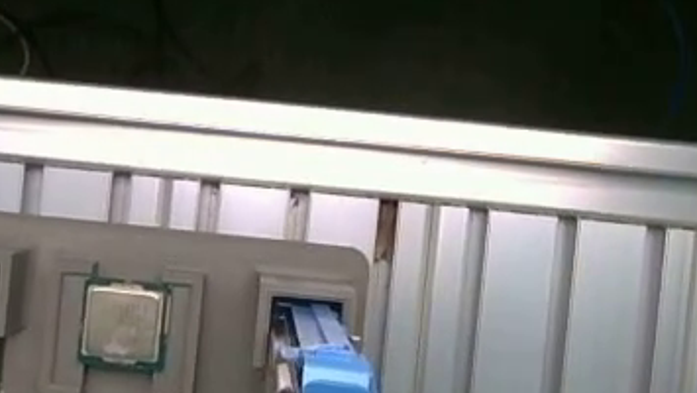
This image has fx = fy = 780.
Q1. What's the z-distance of the processor chip from the camera in centimeters?
A1. 32.5

Q2. Before I do anything, I need to know how wide the processor chip is. (Unit: centimeters)
A2. 3.4

